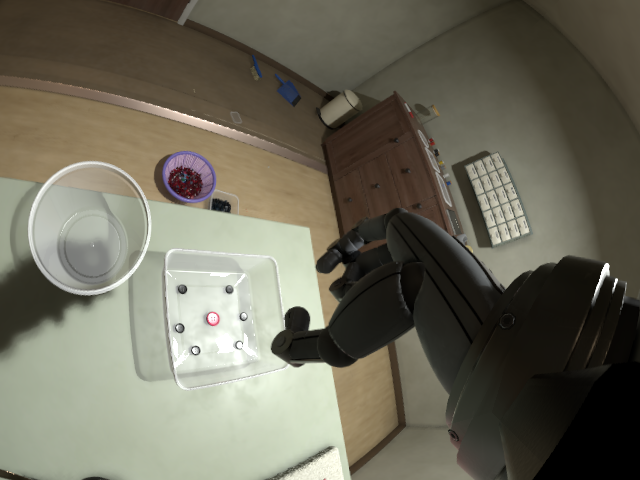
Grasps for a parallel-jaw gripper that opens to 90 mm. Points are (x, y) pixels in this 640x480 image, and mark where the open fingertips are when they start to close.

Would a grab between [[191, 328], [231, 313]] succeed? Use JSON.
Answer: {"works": true}

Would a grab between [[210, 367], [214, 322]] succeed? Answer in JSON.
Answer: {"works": false, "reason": "finger_hits_object"}

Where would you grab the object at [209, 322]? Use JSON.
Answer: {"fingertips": [[209, 304], [214, 334]]}

